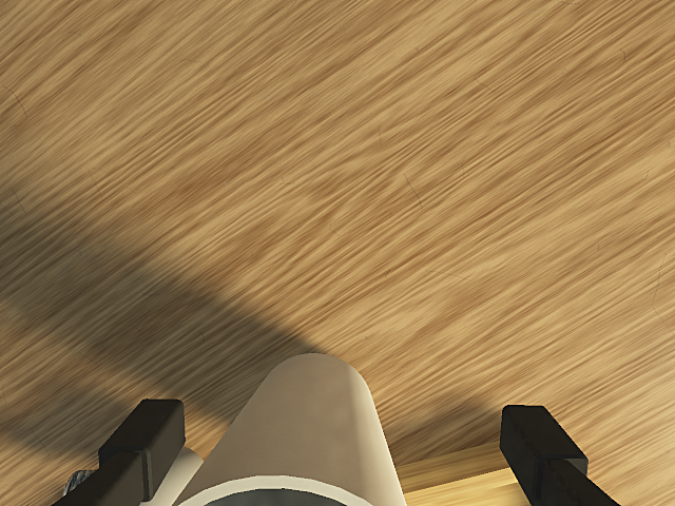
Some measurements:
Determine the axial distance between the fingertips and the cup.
Roughly 0.3 inches

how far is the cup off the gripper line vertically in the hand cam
0.4 inches down

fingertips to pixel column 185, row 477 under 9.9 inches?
Yes

